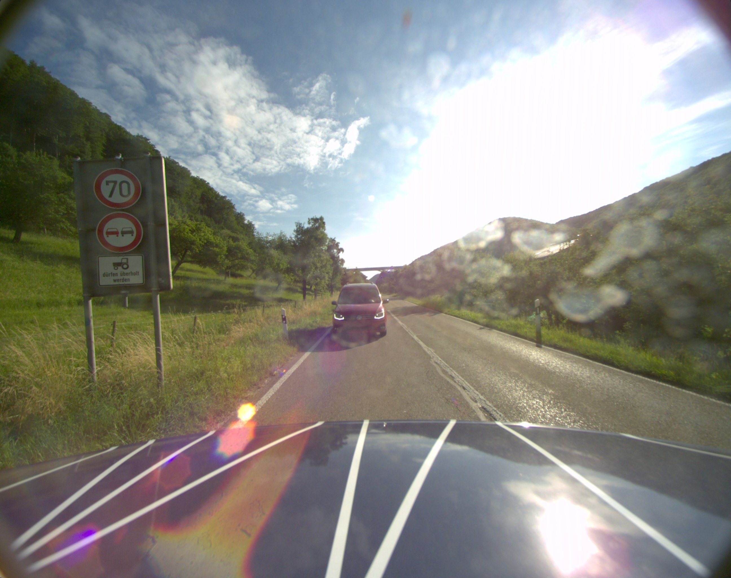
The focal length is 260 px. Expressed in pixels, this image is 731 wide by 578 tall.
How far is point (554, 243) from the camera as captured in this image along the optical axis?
41695mm

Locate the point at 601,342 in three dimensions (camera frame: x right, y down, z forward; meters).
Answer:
(13.39, 2.87, 14.63)

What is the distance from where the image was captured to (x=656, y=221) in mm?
8870

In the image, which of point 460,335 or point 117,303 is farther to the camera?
point 117,303

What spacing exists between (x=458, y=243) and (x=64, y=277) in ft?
96.7

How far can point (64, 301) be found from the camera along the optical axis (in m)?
11.8

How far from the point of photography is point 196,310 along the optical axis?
16.6m

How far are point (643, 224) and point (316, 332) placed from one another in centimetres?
1094

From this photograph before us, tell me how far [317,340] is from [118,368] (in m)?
4.91

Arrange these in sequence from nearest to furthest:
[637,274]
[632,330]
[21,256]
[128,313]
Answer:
[632,330], [637,274], [128,313], [21,256]

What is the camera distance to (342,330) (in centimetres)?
778

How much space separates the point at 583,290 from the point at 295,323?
14323mm

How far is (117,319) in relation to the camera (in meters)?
11.8

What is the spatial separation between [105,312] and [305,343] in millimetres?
11492

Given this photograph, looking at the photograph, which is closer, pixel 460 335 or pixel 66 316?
pixel 460 335

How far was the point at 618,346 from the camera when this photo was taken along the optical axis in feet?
18.5

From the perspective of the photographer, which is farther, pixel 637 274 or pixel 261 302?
pixel 261 302

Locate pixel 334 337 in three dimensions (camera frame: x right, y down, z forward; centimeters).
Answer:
(-103, 148, 826)

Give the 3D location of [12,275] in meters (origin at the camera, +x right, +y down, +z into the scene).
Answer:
(-18.97, -0.90, 13.74)

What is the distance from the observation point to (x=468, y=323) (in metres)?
11.4

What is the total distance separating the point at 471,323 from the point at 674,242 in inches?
260

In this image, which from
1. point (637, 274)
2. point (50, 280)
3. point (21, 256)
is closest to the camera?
point (637, 274)

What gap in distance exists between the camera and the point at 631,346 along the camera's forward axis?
6.45 m
